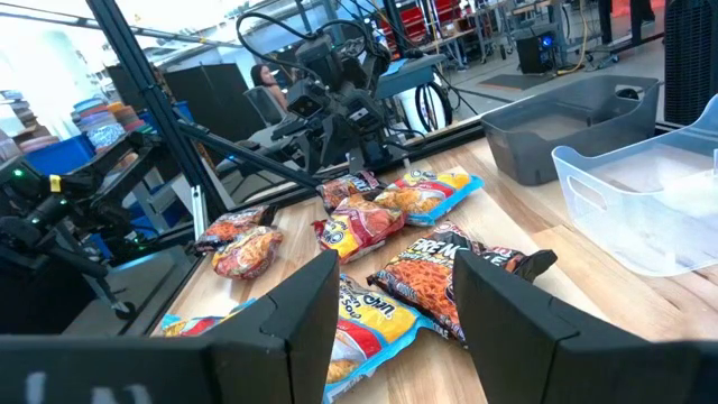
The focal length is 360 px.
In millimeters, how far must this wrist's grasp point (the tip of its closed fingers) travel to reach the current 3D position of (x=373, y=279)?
261

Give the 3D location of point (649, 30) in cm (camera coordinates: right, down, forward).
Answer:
(333.5, -202.7, 414.6)

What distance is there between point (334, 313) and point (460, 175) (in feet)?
1.47

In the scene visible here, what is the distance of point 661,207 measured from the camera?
25.1cm

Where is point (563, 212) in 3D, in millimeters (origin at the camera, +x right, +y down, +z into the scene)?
(225, 10, 402)

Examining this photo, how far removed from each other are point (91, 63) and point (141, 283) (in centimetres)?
271.6

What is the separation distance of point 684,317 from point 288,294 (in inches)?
11.90

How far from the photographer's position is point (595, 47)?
4096mm

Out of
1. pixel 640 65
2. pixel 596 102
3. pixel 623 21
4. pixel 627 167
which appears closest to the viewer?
pixel 627 167

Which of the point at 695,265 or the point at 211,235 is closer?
the point at 695,265

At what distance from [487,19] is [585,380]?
18.470 feet

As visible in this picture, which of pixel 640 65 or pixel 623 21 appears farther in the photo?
pixel 623 21

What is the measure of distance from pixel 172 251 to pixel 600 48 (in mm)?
4895

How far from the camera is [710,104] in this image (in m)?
0.36

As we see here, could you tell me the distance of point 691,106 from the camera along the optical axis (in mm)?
1297

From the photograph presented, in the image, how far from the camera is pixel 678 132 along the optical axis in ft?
1.38

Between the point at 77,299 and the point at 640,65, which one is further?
the point at 640,65

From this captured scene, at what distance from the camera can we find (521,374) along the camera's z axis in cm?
6.7

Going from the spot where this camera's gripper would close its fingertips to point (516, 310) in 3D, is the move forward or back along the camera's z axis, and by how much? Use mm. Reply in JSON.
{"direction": "back", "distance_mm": 41}

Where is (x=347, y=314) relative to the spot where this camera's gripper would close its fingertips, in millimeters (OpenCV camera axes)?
(-25, 77, 201)

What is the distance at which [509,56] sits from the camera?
5.27 m

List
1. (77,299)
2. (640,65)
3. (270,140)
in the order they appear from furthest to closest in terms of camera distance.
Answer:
(640,65) → (77,299) → (270,140)

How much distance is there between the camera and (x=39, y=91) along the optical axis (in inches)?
134.47

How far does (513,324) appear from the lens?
0.07 m

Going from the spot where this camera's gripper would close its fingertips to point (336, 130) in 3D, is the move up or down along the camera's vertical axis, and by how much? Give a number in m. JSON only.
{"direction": "up", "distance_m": 0.130}

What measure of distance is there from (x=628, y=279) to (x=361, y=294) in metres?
0.23

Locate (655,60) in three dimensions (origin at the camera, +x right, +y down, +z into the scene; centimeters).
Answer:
(279.2, -137.9, 339.0)
